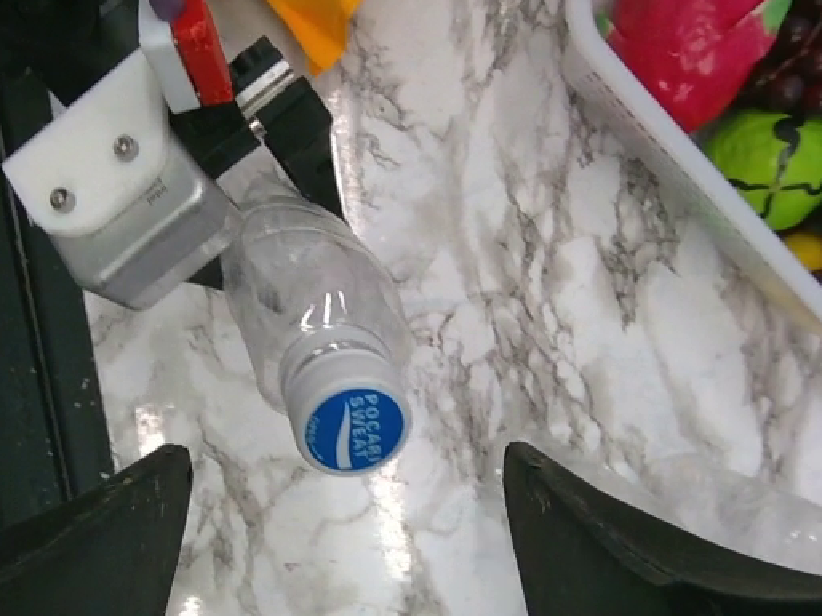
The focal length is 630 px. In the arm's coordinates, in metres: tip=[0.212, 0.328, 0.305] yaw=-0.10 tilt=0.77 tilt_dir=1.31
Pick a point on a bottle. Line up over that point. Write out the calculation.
Bottle: pixel (314, 304)
Spot straight below the gripper: (343, 452)
Gap right in the picture ≈ -0.005 m
Gap up in the picture ≈ 0.036 m
Picture right, in the arm's axes = (cos(yaw), sin(yaw)) = (cos(-0.10), sin(-0.10)) = (0.995, -0.100)
Picture up, in the arm's axes = (-sin(yaw), cos(yaw)) = (0.100, 0.995)
Move = gap right × picture right + gap up × picture up = -0.005 × (0.995, -0.100) + 0.036 × (0.100, 0.995) = (-0.001, 0.036) m
Goal = tip + move = (0.212, 0.328) + (-0.001, 0.036) = (0.211, 0.364) m
Distance to move = √((-0.001)² + 0.036²) = 0.036 m
Lined up to begin with (within 0.02 m)? 0.036 ≥ 0.02, so no
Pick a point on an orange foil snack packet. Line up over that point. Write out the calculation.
Orange foil snack packet: pixel (314, 10)
Spot straight below the gripper: (343, 452)
Gap right in the picture ≈ 0.011 m (measured parallel to the ground, though from here the point appears left of the landing spot)
Gap up in the picture ≈ 0.199 m
Picture right, in the arm's axes = (cos(yaw), sin(yaw)) = (cos(-0.10), sin(-0.10)) = (0.995, -0.100)
Picture up, in the arm's axes = (-sin(yaw), cos(yaw)) = (0.100, 0.995)
Move = gap right × picture right + gap up × picture up = 0.011 × (0.995, -0.100) + 0.199 × (0.100, 0.995) = (0.031, 0.197) m
Goal = tip + move = (0.212, 0.328) + (0.031, 0.197) = (0.243, 0.525) m
Distance to move = √(0.031² + 0.197²) = 0.199 m
Lined up to begin with (within 0.02 m)? 0.199 ≥ 0.02, so no
